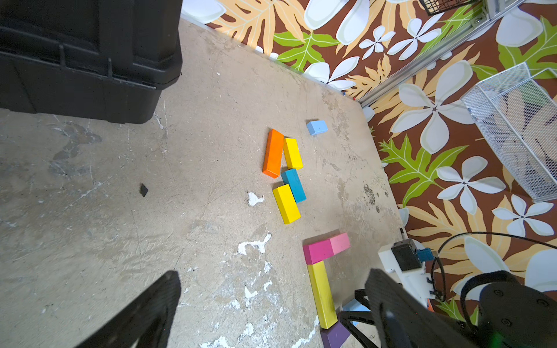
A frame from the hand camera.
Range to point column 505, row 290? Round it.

~8 inches

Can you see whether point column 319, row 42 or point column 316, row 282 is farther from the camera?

point column 319, row 42

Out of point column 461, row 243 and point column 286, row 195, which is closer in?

point column 286, row 195

